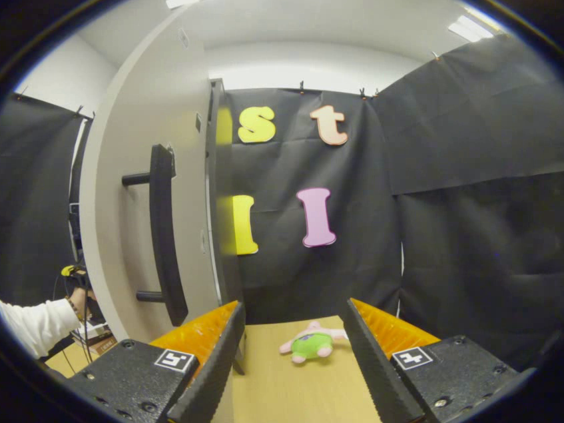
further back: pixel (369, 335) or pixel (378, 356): pixel (369, 335)
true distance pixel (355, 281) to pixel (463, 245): 0.540 meters
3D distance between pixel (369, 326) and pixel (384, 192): 0.986 meters
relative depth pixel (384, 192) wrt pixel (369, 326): 0.857 meters
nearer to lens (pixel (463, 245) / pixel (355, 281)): pixel (463, 245)
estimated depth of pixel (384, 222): 0.942 meters
